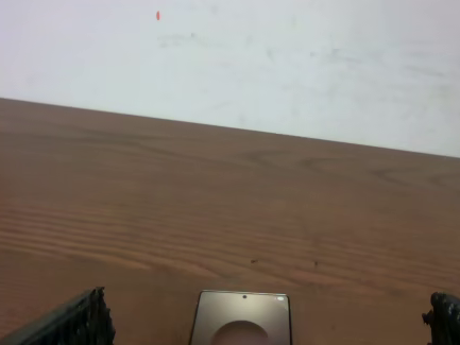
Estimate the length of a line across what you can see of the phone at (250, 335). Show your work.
Real size ≈ 7.7 cm
Edges: (191, 335), (290, 335)
Apparent size = 290 - 191 = 99 px
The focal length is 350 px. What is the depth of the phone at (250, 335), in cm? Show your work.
Depth = focal length * real size / apparent size = 350 * 7.7 / 99 = 27.2 cm
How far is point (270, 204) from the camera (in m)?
0.431
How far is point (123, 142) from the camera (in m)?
0.519
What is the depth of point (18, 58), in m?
0.565
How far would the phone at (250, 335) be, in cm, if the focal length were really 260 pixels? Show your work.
Depth = focal length * real size / apparent size = 260 * 7.7 / 99 = 20.2 cm
